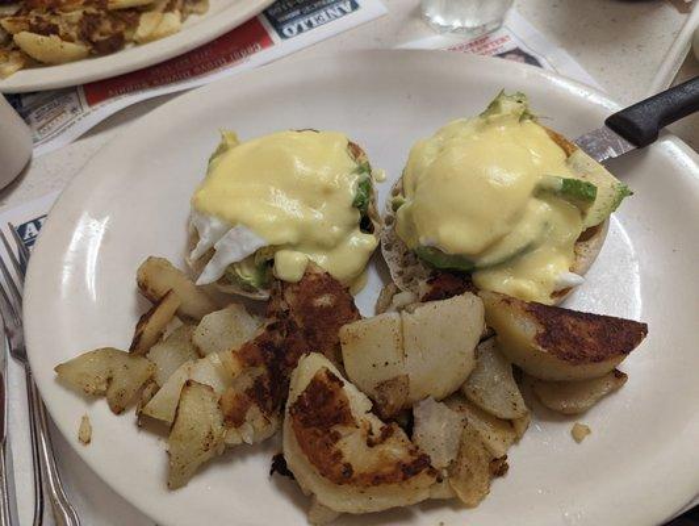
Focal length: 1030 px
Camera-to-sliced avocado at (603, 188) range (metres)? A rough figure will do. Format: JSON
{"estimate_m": 0.44}
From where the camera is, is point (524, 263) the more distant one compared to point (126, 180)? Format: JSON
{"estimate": false}
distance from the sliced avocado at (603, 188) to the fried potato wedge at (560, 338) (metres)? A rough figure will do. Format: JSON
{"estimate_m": 0.08}
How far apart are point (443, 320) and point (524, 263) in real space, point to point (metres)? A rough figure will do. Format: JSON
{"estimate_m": 0.05}
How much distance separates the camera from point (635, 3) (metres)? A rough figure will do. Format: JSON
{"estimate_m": 0.60}
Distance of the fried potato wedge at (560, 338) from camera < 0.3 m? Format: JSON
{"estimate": false}
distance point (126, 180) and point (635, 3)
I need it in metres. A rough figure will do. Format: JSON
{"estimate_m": 0.31}
